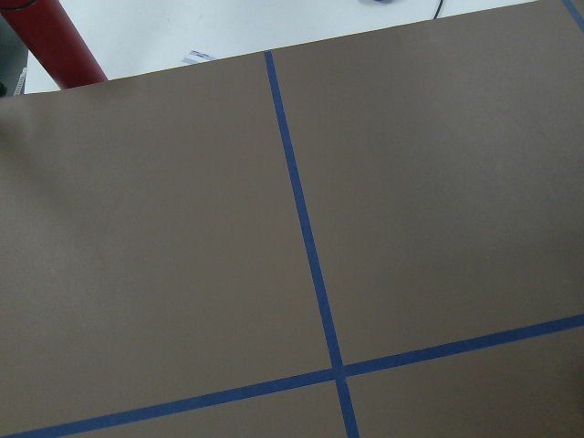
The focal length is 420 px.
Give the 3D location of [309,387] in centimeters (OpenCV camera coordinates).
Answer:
(1.6, 14.9, 37.9)

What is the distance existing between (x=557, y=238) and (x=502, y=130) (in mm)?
135

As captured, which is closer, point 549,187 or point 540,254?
point 540,254

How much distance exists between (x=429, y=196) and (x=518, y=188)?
9.4 cm

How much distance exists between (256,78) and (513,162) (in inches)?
12.40

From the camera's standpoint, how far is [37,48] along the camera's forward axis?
52.7 cm

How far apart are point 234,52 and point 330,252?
43.1 cm

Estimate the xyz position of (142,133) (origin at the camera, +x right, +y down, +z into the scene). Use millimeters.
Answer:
(-178, -104, 506)

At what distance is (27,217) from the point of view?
46.8cm

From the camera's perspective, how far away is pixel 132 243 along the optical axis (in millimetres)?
447

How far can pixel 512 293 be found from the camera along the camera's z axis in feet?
1.320

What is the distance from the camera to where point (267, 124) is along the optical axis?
50.1cm

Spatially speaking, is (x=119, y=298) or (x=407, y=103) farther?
(x=407, y=103)

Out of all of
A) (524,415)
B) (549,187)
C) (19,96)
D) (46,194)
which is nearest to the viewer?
(524,415)

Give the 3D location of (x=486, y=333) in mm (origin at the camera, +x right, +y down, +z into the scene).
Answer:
(179, 104, 389)

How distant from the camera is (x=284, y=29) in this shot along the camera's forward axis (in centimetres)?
71.2

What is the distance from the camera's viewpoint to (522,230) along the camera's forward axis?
427mm

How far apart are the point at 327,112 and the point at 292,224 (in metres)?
0.150

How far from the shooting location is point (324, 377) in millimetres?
382

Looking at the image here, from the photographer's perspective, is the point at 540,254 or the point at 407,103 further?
the point at 407,103

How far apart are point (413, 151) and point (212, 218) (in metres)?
0.235

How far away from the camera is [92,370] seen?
39.6cm

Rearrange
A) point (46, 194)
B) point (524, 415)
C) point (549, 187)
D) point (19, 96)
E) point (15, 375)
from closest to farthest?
point (524, 415), point (15, 375), point (549, 187), point (46, 194), point (19, 96)
